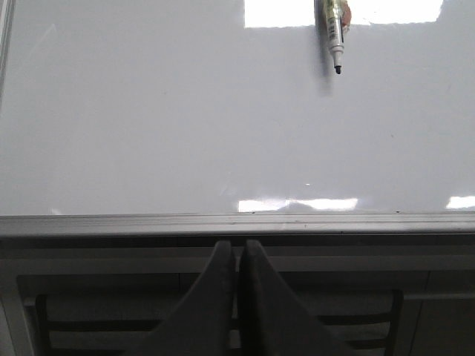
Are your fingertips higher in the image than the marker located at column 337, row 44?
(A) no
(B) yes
(A) no
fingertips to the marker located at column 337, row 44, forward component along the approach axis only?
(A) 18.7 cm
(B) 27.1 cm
(B) 27.1 cm
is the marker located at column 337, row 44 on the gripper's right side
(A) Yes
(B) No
(A) Yes
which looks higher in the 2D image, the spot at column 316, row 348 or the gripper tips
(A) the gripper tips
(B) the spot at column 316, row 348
(A) the gripper tips
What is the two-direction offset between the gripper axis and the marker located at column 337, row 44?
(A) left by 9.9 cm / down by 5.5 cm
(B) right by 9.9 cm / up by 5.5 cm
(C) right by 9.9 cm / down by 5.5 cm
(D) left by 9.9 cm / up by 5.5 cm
(B) right by 9.9 cm / up by 5.5 cm
